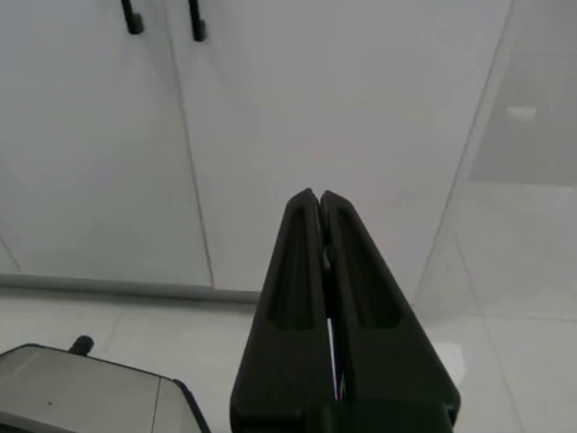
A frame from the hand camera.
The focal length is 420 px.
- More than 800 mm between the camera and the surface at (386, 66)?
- no
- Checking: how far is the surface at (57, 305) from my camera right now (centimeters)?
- 87.9 cm
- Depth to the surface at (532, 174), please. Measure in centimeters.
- 133.4 cm
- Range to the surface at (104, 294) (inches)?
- 35.4 in
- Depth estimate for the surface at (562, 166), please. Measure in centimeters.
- 131.4 cm
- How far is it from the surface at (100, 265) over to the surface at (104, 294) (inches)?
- 6.0 in
